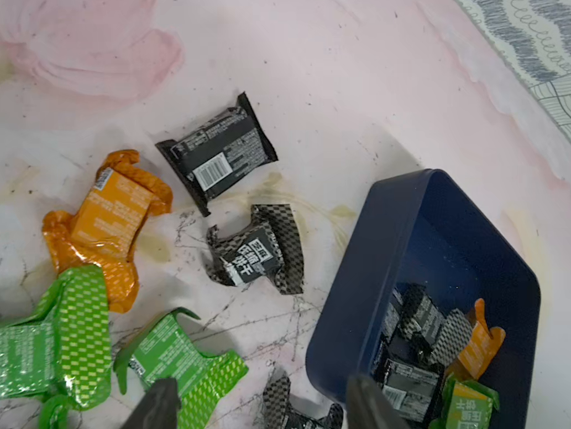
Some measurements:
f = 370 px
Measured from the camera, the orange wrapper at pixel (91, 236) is 20.3 centimetres away.
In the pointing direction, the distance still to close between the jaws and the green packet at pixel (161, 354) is 8.6 centimetres.
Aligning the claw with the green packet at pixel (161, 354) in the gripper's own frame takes 5.7 centimetres to the left and 8.6 centimetres down.
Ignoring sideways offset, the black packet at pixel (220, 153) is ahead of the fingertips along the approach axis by 17.5 centimetres.
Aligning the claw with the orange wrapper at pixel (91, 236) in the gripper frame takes 9.3 centimetres to the left and 2.6 centimetres down.
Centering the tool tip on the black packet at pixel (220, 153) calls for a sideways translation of 2.8 centimetres to the left.
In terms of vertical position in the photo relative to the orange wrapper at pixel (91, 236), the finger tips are further down.
